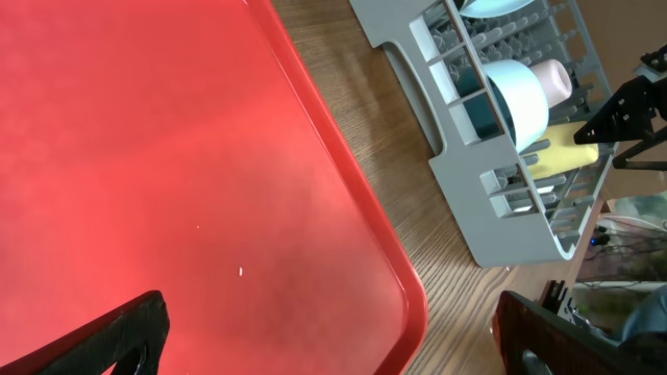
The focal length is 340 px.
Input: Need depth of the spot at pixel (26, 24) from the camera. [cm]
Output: 20.9 centimeters.
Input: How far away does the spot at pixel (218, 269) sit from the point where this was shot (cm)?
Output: 24.8 centimeters.
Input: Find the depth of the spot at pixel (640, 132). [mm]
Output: 370 millimeters.
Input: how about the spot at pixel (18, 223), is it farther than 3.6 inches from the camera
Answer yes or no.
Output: Yes.
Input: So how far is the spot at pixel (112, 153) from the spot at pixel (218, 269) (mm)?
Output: 106 millimeters.
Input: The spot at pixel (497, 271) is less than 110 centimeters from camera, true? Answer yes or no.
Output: Yes.
